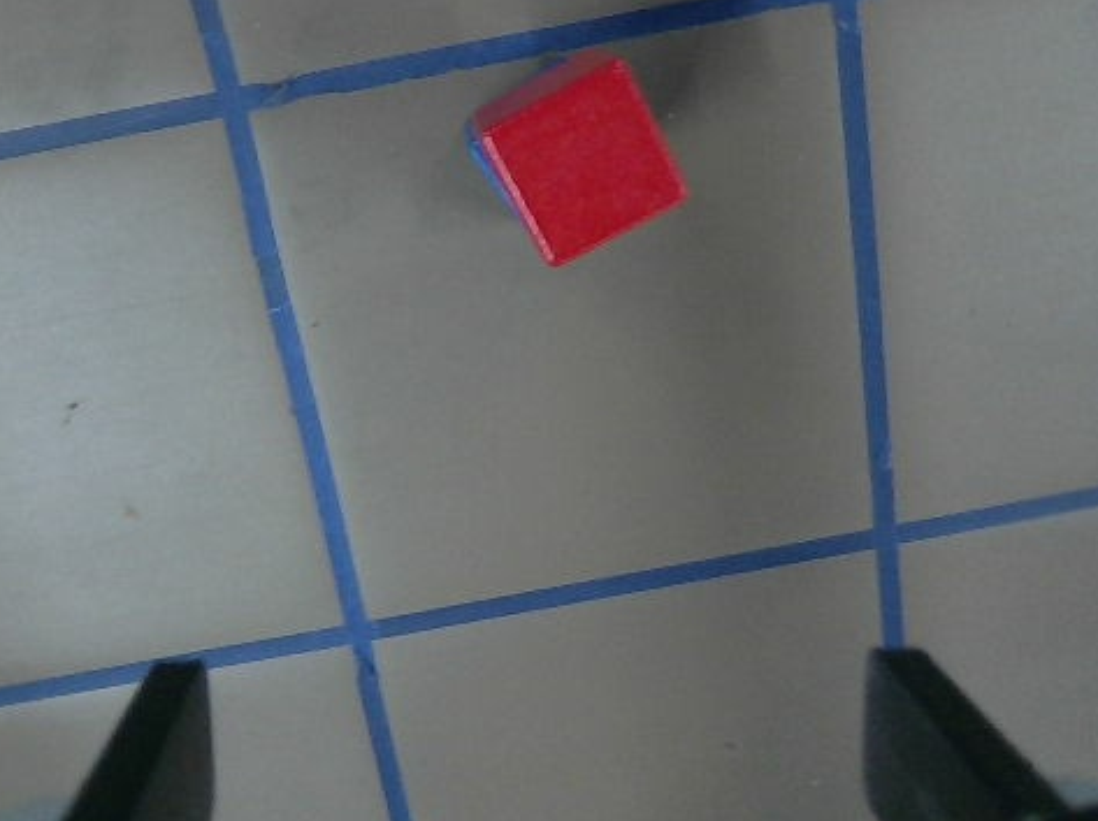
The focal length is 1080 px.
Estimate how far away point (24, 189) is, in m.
0.422
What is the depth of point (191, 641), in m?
0.482
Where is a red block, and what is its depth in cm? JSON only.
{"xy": [572, 144], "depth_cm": 35.9}
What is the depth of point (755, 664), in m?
0.496
